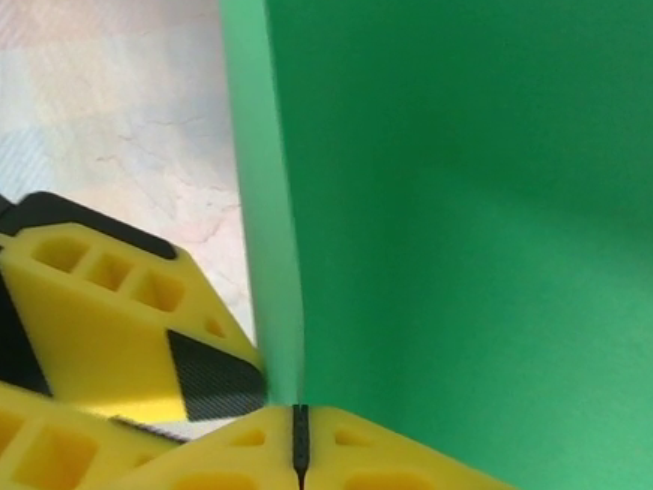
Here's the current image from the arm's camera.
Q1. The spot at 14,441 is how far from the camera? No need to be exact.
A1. Its depth is about 4 inches.

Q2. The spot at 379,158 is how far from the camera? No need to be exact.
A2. Its depth is about 6 inches.

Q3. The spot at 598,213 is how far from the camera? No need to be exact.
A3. Its depth is about 4 inches.

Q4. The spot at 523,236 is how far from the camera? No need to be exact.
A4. Its depth is about 5 inches.

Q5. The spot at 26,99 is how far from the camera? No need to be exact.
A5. Its depth is about 15 inches.

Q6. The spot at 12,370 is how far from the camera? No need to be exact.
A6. Its depth is about 6 inches.

